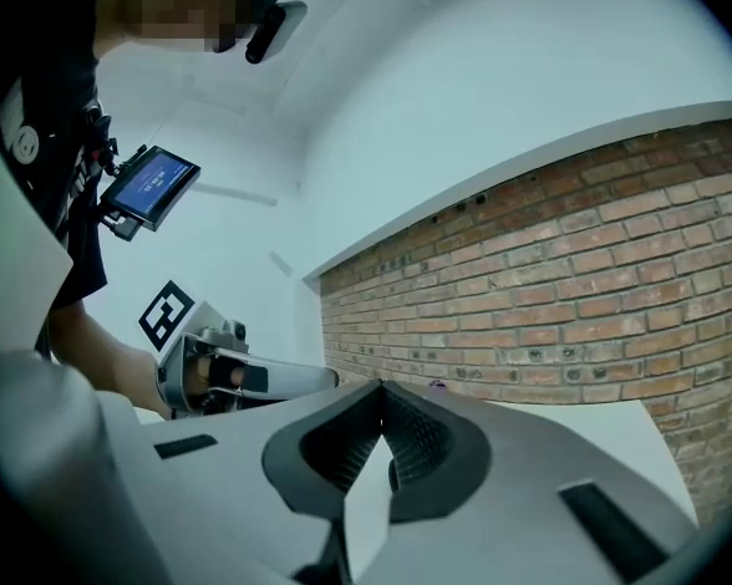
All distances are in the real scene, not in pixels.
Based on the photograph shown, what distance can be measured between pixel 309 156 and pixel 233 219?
0.911 meters

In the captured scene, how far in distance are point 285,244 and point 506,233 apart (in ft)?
5.091

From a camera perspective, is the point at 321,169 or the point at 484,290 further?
the point at 321,169

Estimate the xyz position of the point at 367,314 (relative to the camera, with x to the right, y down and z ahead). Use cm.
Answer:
(1.0, 11.7, 100.0)

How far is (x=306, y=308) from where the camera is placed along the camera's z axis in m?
1.430

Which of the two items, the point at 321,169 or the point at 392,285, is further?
the point at 321,169

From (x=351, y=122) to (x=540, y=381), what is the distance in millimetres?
1603

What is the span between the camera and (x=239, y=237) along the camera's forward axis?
1.309 metres

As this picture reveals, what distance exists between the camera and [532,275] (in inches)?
16.36

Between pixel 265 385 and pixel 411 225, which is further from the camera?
pixel 411 225

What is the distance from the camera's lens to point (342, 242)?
94.6cm

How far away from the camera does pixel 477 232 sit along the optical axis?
0.550m

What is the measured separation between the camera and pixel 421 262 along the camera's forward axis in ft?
2.413

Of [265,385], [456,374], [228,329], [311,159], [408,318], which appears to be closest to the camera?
[265,385]

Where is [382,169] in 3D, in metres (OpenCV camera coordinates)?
(0.065, -0.531, 0.721)

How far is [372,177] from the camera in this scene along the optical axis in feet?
2.537

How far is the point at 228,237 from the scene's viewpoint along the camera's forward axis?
4.118 ft

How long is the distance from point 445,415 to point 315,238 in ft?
4.240

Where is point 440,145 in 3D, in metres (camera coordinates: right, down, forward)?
(0.239, -0.496, 0.498)

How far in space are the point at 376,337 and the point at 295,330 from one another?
0.714 m

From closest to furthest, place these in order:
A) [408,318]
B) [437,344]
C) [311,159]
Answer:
[437,344]
[408,318]
[311,159]

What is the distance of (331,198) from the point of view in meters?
1.083

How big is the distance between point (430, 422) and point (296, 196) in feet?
6.412
